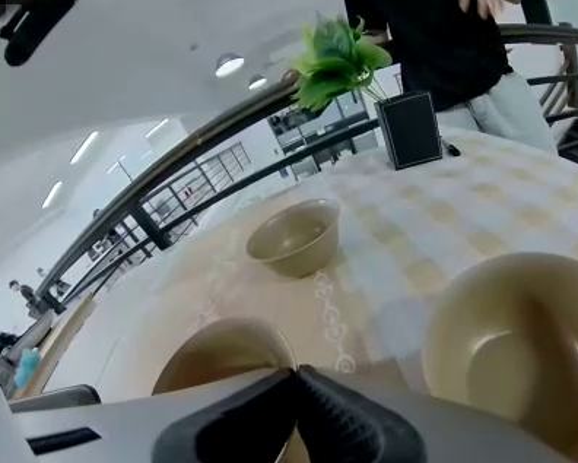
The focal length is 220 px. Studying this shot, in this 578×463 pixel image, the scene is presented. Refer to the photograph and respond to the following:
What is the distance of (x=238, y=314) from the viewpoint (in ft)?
0.810

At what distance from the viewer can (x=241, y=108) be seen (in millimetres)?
660

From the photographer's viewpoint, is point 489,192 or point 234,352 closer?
point 234,352

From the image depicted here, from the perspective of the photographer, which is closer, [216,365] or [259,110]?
[216,365]

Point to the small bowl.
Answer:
(540, 352)

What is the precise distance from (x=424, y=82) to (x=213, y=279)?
0.734 m

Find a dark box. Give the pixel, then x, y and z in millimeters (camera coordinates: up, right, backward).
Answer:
[413,127], at (178, 207, -327)

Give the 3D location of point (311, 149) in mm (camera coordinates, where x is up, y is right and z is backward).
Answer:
(287, 78, -753)

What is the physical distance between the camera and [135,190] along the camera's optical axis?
0.794 metres

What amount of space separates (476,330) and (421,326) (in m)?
0.041

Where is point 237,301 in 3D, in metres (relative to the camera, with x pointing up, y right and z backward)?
(-0.089, -0.067, -0.270)

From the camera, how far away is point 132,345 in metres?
0.298

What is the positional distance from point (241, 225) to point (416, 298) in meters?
0.407

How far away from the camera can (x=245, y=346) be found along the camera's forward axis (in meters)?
0.144

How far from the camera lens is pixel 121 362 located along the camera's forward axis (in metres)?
0.269

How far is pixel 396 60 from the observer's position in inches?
21.72

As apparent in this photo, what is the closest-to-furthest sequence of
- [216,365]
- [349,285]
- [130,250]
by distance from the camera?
1. [216,365]
2. [349,285]
3. [130,250]

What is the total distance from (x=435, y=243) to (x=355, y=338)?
127 mm

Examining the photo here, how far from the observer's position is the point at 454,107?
0.486 meters

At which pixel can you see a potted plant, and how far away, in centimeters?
(333, 59), 27.2 centimeters
